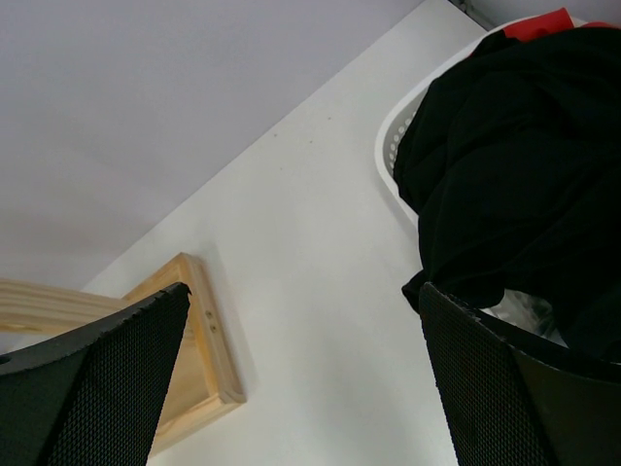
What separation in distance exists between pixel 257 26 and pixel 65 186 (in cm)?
36.9

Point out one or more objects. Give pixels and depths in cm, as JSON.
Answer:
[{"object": "black garment", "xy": [505, 145], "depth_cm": 29.2}, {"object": "white basket", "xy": [394, 135], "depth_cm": 43.8}]

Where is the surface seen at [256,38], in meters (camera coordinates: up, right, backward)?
(0.263, -0.074, -0.513)

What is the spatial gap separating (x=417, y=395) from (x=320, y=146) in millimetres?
368

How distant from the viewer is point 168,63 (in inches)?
19.38

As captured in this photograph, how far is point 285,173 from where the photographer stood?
1.967 ft

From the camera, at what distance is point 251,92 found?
0.576 m

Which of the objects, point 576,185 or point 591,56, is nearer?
point 576,185

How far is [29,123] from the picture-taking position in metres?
0.480

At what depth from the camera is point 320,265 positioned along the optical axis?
0.520 meters

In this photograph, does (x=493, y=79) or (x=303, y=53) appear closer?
(x=493, y=79)

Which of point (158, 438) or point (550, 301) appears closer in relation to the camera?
point (550, 301)

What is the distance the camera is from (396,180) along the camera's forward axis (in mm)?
404

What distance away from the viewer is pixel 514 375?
0.263ft

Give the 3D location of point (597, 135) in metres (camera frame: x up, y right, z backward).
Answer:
(0.071, 0.210, -0.276)

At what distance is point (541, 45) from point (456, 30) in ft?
0.850

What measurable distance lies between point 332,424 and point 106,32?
0.527m

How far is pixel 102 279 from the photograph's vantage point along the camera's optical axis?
742 millimetres
